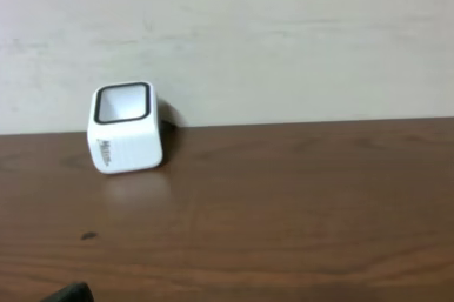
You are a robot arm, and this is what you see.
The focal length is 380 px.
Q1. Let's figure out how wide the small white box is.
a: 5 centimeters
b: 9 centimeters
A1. b

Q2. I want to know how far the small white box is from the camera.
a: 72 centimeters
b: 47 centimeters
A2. b

